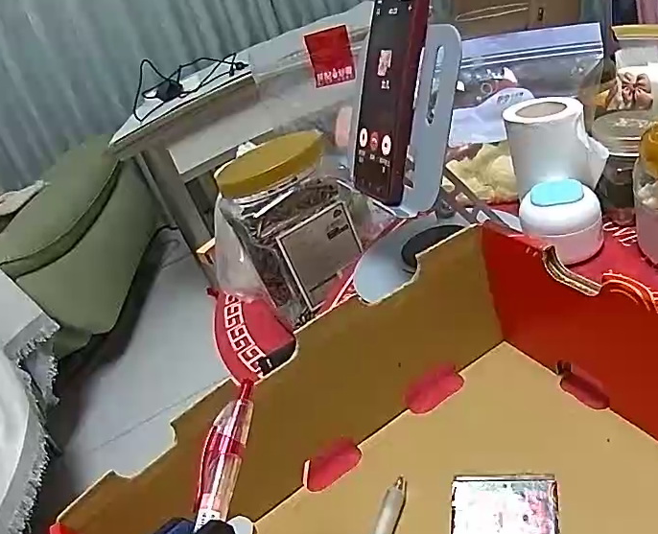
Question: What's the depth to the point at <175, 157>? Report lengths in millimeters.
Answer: 1352 millimeters

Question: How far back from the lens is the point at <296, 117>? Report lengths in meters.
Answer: 0.644 meters

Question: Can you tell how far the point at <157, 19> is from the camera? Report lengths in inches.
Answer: 79.0 inches

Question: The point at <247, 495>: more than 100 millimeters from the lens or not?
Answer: Yes

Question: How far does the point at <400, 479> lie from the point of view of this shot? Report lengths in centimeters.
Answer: 30.3 centimeters

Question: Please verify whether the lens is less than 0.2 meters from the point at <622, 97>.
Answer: No

